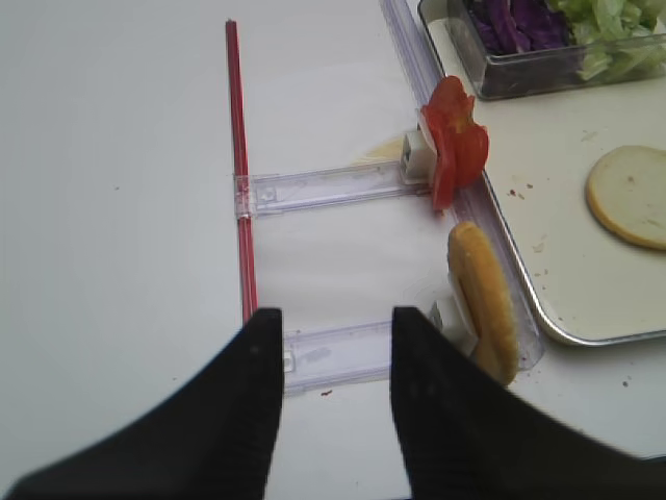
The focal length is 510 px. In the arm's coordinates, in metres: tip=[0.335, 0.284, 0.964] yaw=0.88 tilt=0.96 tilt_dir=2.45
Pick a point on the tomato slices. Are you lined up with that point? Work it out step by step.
Tomato slices: pixel (455, 151)
Spot straight below the gripper: (336, 474)
Error right in the picture ≈ 0.089 m
Error up in the picture ≈ 0.205 m
Picture right, in the arm's axes = (cos(yaw), sin(yaw)) = (cos(0.88), sin(0.88)) = (0.637, 0.771)
Picture up, in the arm's axes = (-sin(yaw), cos(yaw)) = (-0.771, 0.637)
Move = error right · picture right + error up · picture up = 0.089 · (0.637, 0.771) + 0.205 · (-0.771, 0.637) = (-0.101, 0.199) m
Target = tip + move = (0.335, 0.284) + (-0.101, 0.199) = (0.234, 0.483) m
Distance to move = √((-0.101)² + 0.199²) = 0.223 m
Lined up (within 0.02 m)? 0.223 ≥ 0.02, so no
